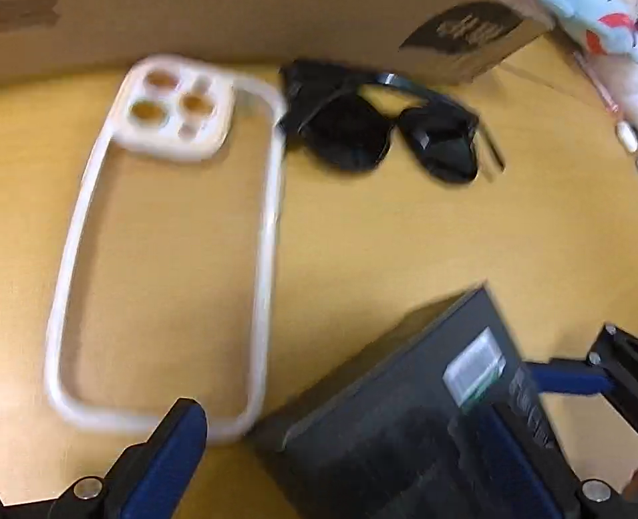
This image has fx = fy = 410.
In this picture, how far from the camera is the point at x=618, y=148, in centimetres?
=> 45.0 cm
Tell me which of the point at x=89, y=406 and the point at x=609, y=364 is more distant from the lens.
=> the point at x=609, y=364
How far from the camera would you say the point at x=316, y=261 is, in centimetres?
=> 16.8 cm
depth from camera for the point at x=303, y=486
(Unit: centimetres)
=> 9.8 cm
How much distance lies between the point at x=609, y=364 and the point at x=429, y=251, point to point, in centimetres?
=> 11.3 cm
What's the depth of the point at x=343, y=227 in this frame, in centimetres?
=> 18.0 cm
I'd like the distance from the camera to the point at x=429, y=251. (Unit: centimetres)
=> 20.0 cm
